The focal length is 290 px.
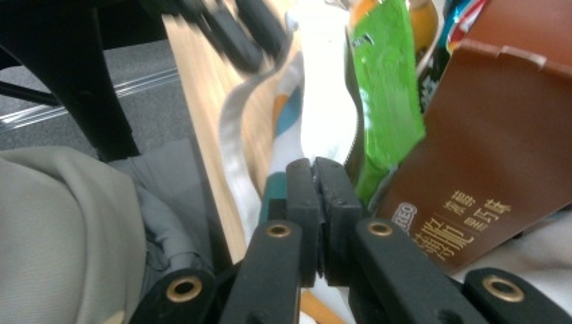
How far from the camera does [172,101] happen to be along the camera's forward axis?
125.2 centimetres

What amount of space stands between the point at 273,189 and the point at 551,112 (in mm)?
96

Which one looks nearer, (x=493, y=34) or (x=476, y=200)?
(x=493, y=34)

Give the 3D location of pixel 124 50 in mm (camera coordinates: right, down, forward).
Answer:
(-802, -557, 1450)

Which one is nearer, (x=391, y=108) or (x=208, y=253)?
(x=391, y=108)

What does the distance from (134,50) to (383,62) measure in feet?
5.257

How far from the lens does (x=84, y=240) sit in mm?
225

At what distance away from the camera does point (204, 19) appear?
0.150 meters

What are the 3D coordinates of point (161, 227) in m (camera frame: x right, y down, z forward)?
(-0.117, 0.061, 0.274)

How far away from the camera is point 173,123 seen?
46.74 inches

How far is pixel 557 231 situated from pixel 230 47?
248 millimetres

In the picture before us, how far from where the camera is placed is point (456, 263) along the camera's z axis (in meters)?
0.181

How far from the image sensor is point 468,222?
15.3 cm

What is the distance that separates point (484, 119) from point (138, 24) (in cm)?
145.7

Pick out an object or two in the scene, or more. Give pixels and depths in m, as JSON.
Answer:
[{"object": "rim fabric", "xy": [324, 128], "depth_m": 0.139}]

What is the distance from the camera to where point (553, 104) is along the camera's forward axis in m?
0.095

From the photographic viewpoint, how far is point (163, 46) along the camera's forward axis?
4.801ft

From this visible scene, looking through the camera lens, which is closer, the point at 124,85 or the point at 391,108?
the point at 391,108
